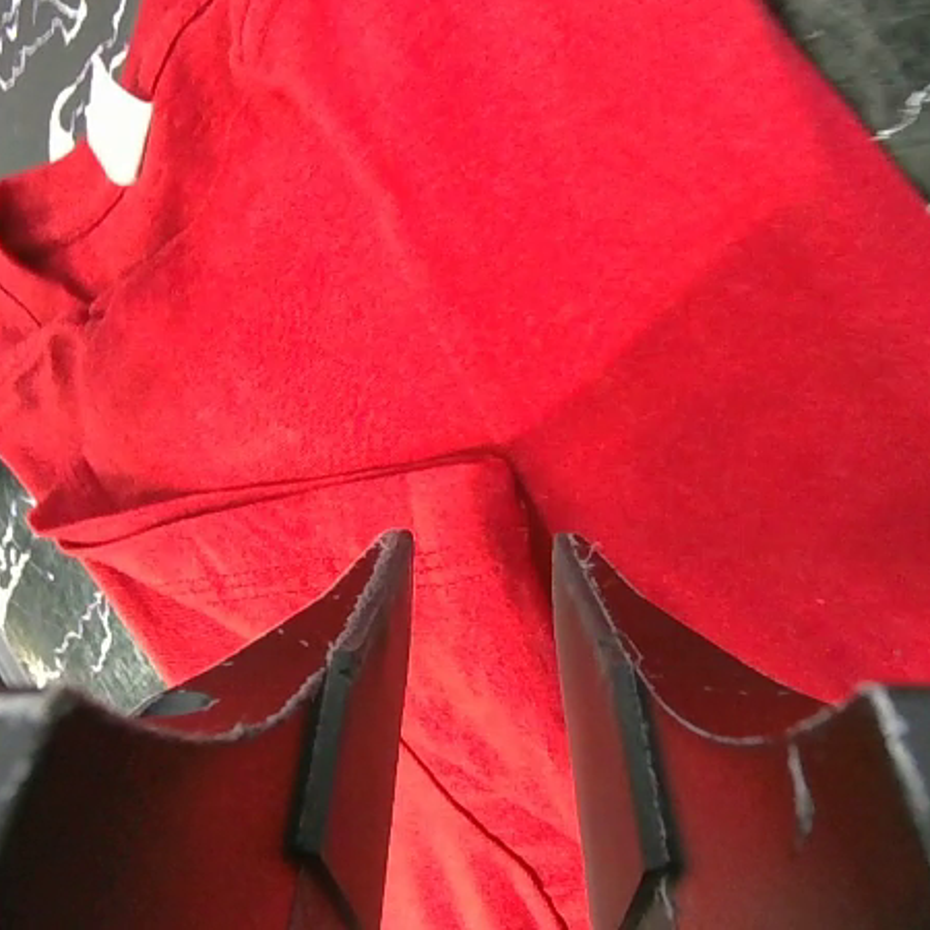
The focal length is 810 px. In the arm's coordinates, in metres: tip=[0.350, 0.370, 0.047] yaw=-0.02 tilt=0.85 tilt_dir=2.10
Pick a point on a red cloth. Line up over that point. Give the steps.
Red cloth: at (492, 226)
Going straight down, the gripper lands at: (537, 518)
Error right in the image ≈ -0.011 m
Error up in the image ≈ 0.060 m
Image right, in the arm's axes = (cos(yaw), sin(yaw)) = (cos(-0.02), sin(-0.02)) = (1.000, -0.020)
Image up, in the arm's axes = (-sin(yaw), cos(yaw)) = (0.020, 1.000)
Move = error right × image right + error up × image up = -0.011 × (1.000, -0.020) + 0.060 × (0.020, 1.000) = (-0.010, 0.060) m
Target = tip + move = (0.350, 0.370) + (-0.010, 0.060) = (0.340, 0.430) m
Length of the move = √((-0.010)² + 0.060²) = 0.061 m
Lined up before the move (within 0.02 m)? 0.061 ≥ 0.02, so no
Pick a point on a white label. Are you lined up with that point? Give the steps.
White label: at (116, 114)
Going straight down, the gripper lands at: (537, 518)
Error right in the image ≈ -0.121 m
Error up in the image ≈ 0.094 m
Image right, in the arm's axes = (cos(yaw), sin(yaw)) = (cos(-0.02), sin(-0.02)) = (1.000, -0.020)
Image up, in the arm's axes = (-sin(yaw), cos(yaw)) = (0.020, 1.000)
Move = error right × image right + error up × image up = -0.121 × (1.000, -0.020) + 0.094 × (0.020, 1.000) = (-0.119, 0.096) m
Target = tip + move = (0.350, 0.370) + (-0.119, 0.096) = (0.231, 0.466) m
Length of the move = √((-0.119)² + 0.096²) = 0.153 m
Lined up (within 0.02 m)? 0.153 ≥ 0.02, so no
